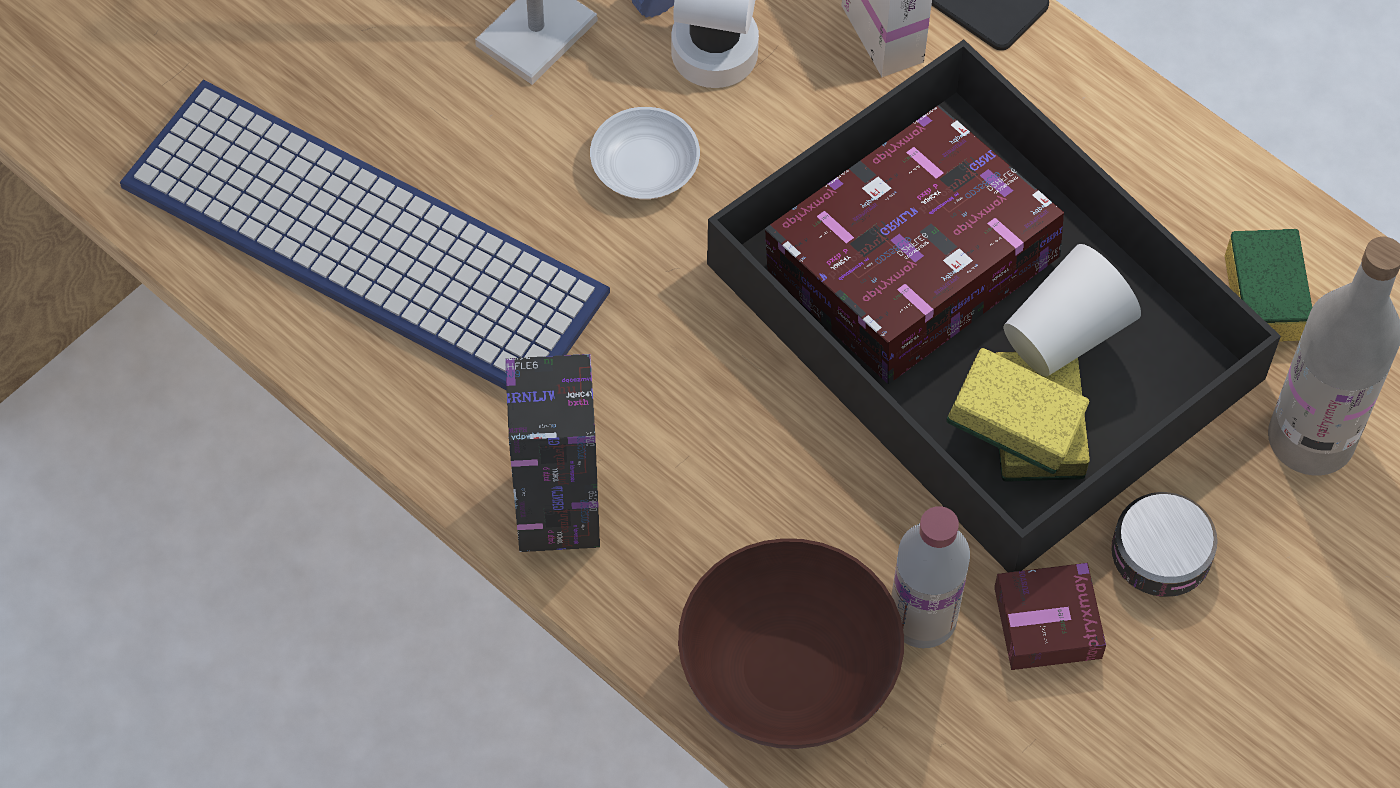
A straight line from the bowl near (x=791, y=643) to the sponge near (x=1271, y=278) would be 54 centimetres long.
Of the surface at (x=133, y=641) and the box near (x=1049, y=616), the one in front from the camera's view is the box near (x=1049, y=616).
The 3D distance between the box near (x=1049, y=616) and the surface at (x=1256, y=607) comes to 18 centimetres.
